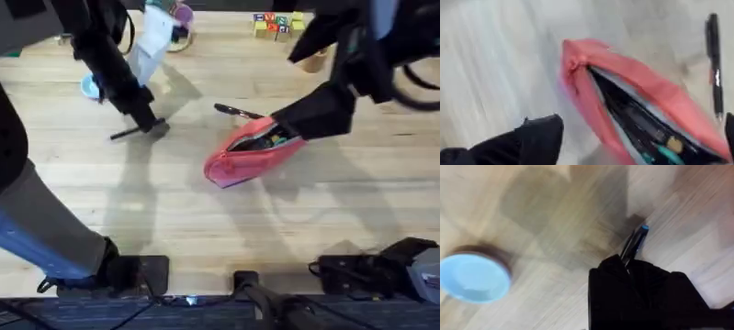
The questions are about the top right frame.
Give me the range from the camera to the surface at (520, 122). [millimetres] 465 millimetres
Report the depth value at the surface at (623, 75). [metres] 0.365 metres
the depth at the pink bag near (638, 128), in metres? 0.419 metres
